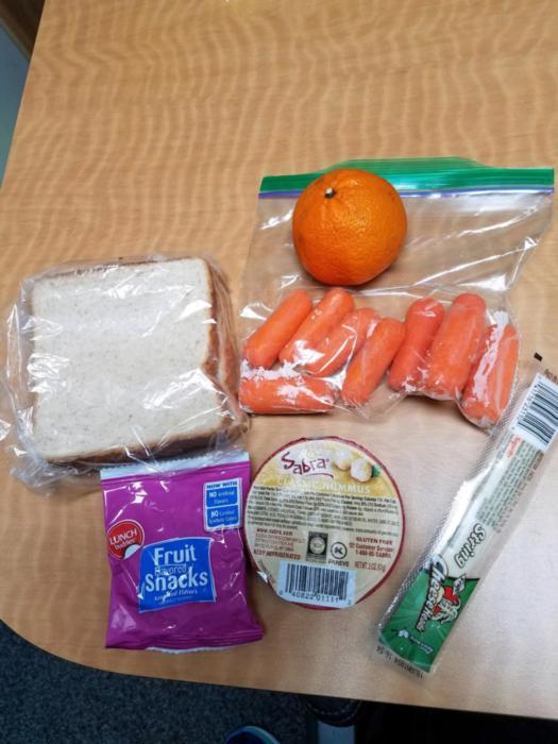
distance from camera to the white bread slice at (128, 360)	16.2 in
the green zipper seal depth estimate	16.7 in
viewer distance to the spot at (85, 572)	16.0 in
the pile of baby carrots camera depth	15.3 in
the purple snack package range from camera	15.1 in
